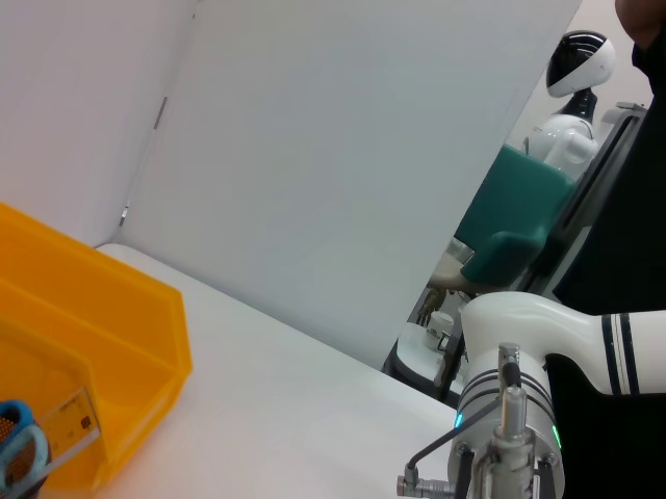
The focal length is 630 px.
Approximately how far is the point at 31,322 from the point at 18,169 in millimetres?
141

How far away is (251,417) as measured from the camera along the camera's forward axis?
24.35 inches

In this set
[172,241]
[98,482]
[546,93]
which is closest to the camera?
[98,482]

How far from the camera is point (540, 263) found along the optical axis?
79.10 inches

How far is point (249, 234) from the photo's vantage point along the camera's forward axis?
829 millimetres

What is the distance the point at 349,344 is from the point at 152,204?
32.1cm

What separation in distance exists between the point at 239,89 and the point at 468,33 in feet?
0.91

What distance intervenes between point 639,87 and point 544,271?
724mm

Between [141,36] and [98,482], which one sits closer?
[98,482]

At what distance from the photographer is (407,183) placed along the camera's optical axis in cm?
77.8

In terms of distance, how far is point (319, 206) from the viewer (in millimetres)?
803

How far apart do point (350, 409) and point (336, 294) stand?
174 millimetres

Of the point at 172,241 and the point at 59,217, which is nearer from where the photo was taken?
the point at 59,217

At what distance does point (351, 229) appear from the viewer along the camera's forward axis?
2.641 feet

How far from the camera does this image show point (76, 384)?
1.310 ft

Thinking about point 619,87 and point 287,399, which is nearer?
point 287,399

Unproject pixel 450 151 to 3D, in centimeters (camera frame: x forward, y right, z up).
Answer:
(75.9, 14.9, 12.1)

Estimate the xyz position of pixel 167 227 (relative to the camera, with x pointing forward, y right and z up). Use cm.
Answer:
(84.6, -21.1, 3.3)

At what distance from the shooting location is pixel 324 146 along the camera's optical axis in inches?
30.75

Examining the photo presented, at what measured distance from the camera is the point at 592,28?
83.07 inches

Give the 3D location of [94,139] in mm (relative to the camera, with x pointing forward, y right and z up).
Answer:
(675, -244, 119)

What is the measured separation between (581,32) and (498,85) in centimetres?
135.7

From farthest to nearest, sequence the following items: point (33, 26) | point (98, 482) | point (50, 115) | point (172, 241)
1. point (172, 241)
2. point (50, 115)
3. point (33, 26)
4. point (98, 482)
